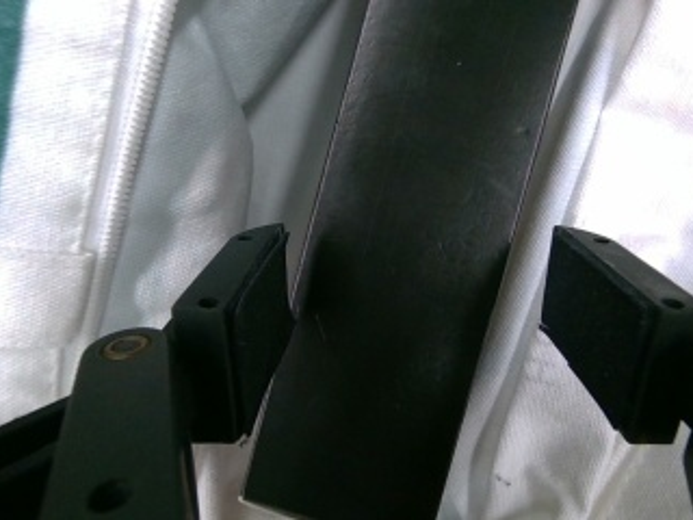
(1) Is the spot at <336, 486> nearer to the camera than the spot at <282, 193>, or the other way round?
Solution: spot at <336, 486>
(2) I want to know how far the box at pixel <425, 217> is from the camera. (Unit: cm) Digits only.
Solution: 11.0
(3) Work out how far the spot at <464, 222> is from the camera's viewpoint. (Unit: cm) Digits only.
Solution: 10.8
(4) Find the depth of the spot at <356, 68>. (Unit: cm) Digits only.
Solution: 11.1
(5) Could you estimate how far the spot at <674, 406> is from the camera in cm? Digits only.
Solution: 7.1
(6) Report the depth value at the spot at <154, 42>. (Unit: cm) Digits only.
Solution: 9.9
